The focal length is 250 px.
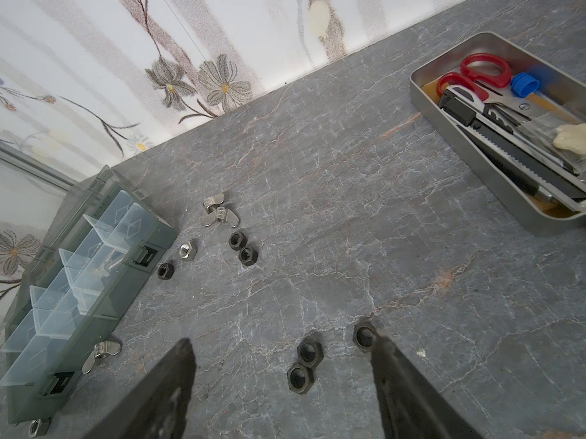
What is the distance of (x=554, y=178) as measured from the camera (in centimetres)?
19.6

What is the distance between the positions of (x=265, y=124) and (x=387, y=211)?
252 mm

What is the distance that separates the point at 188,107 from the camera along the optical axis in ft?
1.683

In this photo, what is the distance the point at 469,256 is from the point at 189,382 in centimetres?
22.7

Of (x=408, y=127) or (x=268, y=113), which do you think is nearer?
(x=408, y=127)

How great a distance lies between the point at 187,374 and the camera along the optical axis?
8.6cm

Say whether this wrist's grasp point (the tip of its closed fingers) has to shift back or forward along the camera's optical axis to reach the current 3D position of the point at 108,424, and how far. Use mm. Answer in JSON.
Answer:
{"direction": "back", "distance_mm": 39}

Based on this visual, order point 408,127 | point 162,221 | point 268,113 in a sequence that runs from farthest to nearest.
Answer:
point 268,113 > point 162,221 > point 408,127

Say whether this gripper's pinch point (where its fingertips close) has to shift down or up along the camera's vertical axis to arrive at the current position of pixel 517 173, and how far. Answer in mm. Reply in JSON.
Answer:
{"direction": "up", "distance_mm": 82}

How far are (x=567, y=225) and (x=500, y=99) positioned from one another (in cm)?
13.5

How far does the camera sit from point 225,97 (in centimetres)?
49.5

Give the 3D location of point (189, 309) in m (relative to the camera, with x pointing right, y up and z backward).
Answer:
(-0.135, -0.109, -0.320)

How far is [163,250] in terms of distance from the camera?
0.379m

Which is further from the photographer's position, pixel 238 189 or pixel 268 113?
pixel 268 113

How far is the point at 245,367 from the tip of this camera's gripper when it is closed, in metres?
0.194

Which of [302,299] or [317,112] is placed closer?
[302,299]

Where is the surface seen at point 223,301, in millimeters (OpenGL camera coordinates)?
(-85, -93, -303)

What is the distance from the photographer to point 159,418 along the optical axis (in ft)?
0.227

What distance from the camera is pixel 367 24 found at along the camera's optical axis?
1.287ft

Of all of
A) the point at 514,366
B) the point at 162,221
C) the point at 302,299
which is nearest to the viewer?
the point at 514,366

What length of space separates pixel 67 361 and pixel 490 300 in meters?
0.489

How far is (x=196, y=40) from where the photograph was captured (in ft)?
1.350

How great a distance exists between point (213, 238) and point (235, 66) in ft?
1.003

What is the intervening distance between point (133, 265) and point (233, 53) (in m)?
0.368

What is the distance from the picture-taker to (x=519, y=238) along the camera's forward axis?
20.8cm

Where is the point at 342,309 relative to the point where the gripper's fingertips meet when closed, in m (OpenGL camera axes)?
(0.052, -0.033, -0.147)

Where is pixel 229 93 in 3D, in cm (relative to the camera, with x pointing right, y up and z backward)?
(-12.9, 23.9, -48.8)
